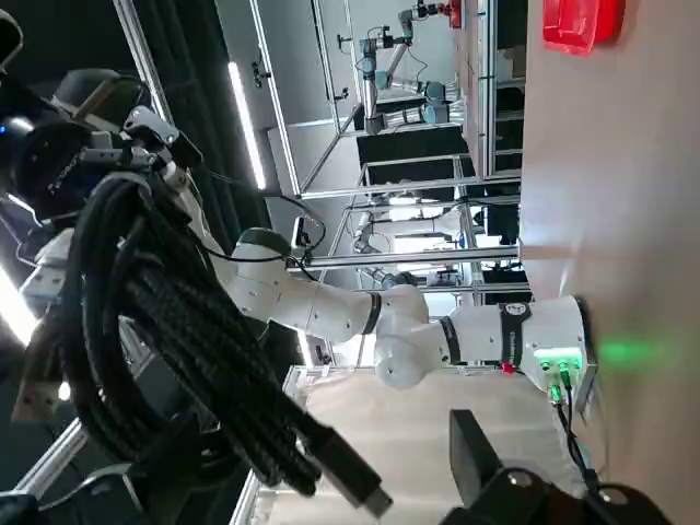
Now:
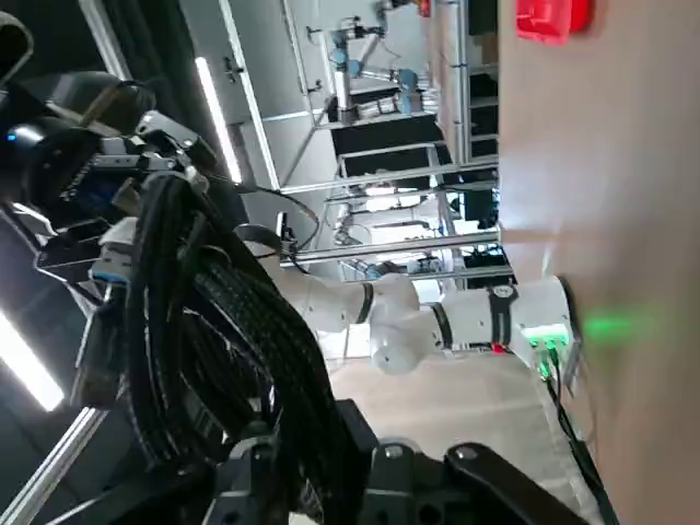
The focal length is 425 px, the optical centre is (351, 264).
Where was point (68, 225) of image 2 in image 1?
[52, 217]
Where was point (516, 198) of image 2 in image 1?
[536, 212]
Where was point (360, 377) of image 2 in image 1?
[368, 388]
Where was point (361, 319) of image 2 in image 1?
[368, 330]
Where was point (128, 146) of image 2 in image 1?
[115, 140]
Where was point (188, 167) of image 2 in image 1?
[169, 163]
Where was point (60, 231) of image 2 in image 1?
[45, 222]
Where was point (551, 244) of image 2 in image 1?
[570, 262]
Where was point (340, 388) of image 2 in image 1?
[348, 398]
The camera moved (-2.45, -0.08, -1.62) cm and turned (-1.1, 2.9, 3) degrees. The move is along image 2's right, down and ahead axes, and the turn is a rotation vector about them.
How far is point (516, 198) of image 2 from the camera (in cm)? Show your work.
Match in image 1: (536, 212)
Lens distortion: small
Without the rotation = (536, 212) rotated by (1.1, -2.9, -3) degrees = (508, 196)
Shift in x = 508 - 516 = -8 px, too small to triangulate
Depth ~ 117.4 cm
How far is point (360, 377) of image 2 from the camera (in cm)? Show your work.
Match in image 1: (368, 388)
Lens distortion: small
Without the rotation = (368, 388) rotated by (1.1, -2.9, -3) degrees = (353, 379)
Shift in x = 353 - 360 = -7 px, too small to triangulate
Depth ~ 185.2 cm
